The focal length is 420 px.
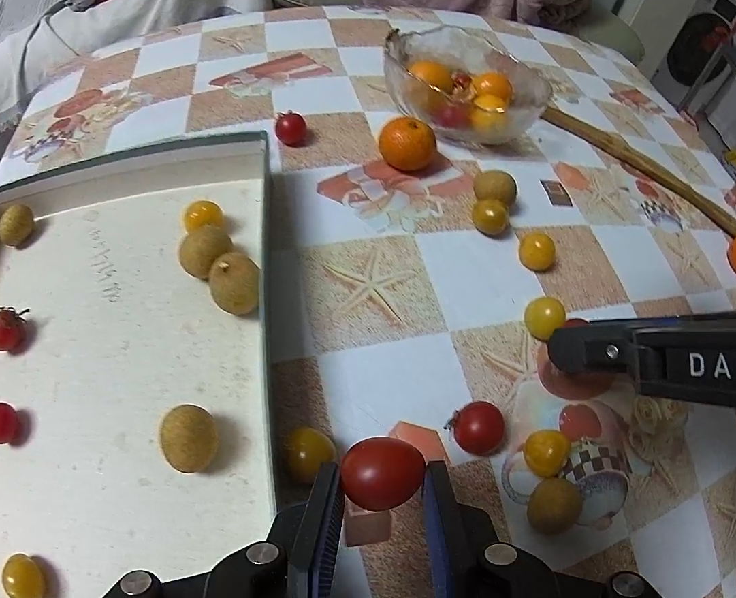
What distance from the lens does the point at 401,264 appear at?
22.5cm

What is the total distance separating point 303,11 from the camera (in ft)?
1.27

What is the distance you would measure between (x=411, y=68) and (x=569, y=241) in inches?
6.91

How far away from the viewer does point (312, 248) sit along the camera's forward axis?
22.5 centimetres

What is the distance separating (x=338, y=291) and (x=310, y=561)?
154 millimetres

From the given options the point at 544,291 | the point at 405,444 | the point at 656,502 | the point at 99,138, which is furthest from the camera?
the point at 99,138

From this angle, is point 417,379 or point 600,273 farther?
point 600,273

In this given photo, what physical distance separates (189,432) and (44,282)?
0.483ft

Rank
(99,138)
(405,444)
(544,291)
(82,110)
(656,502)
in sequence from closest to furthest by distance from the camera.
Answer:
(405,444) → (656,502) → (544,291) → (99,138) → (82,110)

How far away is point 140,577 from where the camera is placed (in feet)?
0.19

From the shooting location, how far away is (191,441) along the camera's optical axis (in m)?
0.14

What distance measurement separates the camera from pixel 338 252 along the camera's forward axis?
22.5cm

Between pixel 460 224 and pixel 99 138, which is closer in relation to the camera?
pixel 460 224

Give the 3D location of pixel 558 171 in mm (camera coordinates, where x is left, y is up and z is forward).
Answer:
(-144, 103, 291)

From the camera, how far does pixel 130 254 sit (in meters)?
0.21

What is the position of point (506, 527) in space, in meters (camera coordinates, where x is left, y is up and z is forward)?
(-0.061, -0.099, 0.157)

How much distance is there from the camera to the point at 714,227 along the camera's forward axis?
303mm

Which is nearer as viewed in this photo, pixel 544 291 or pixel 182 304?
pixel 182 304

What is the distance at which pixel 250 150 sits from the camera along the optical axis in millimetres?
231

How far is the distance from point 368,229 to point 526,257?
3.60 inches

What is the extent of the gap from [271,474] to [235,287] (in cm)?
8.3

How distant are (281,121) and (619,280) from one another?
0.24m

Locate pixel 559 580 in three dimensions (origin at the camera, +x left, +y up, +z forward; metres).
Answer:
(-0.037, -0.053, 0.062)
